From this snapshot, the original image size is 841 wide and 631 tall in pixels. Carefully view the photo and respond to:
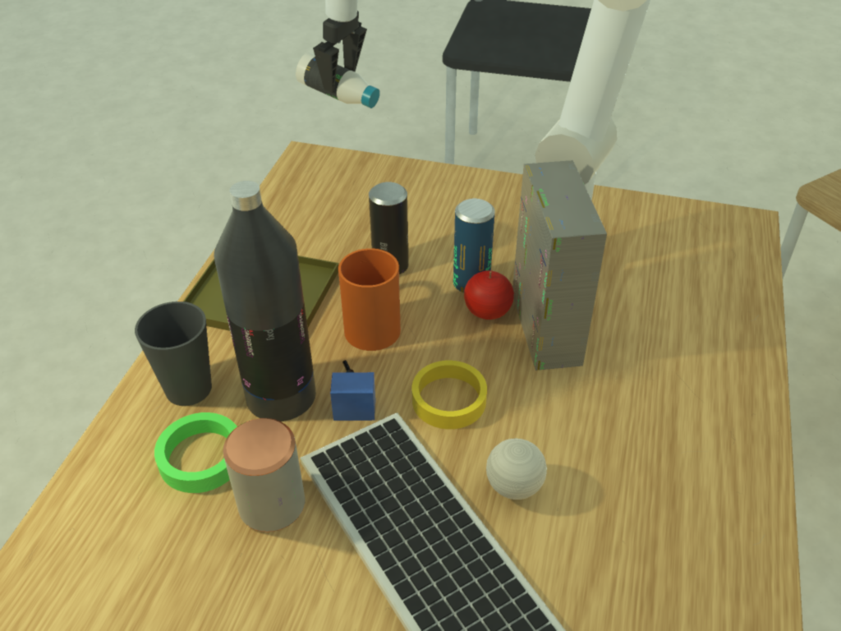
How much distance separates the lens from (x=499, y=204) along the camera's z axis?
136.2cm

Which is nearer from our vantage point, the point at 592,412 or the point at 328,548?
the point at 328,548

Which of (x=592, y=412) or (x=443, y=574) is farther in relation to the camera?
(x=592, y=412)

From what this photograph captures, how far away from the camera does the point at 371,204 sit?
3.792 feet

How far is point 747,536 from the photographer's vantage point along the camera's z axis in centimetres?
91.8

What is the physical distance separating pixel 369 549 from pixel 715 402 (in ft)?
1.548

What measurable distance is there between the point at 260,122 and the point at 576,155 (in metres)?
2.072

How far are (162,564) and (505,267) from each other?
24.63 inches

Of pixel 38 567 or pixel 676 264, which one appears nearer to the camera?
pixel 38 567

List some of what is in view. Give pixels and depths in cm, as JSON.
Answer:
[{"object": "bottle", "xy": [265, 308], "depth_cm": 91.1}, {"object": "box", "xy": [557, 263], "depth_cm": 97.6}]

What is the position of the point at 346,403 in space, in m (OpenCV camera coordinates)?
(-0.088, 0.105, 1.017)

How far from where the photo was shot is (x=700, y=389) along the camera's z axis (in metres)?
1.072

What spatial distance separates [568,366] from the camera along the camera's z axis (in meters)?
1.100

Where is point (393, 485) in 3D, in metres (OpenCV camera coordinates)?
(-0.030, 0.189, 0.949)

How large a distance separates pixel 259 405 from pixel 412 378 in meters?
0.197

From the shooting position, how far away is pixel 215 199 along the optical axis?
8.586 ft

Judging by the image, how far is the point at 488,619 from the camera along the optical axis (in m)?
0.833

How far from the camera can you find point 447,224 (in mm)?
1325
